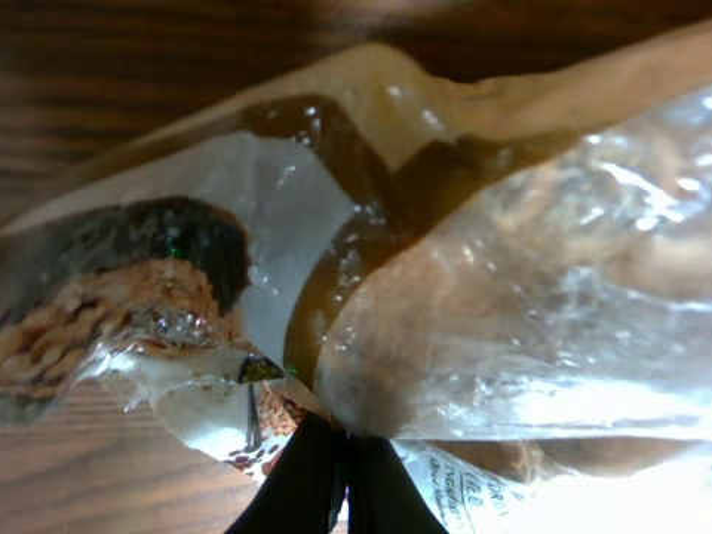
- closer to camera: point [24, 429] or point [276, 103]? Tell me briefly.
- The nearer one is point [276, 103].
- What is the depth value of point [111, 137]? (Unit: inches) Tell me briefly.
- 2.6 inches.
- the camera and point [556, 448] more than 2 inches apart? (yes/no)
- Yes.
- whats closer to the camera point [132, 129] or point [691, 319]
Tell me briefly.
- Pretty sure it's point [132, 129].
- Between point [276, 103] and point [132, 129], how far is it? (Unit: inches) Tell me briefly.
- I get 0.8 inches.
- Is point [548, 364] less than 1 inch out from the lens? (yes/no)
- No.
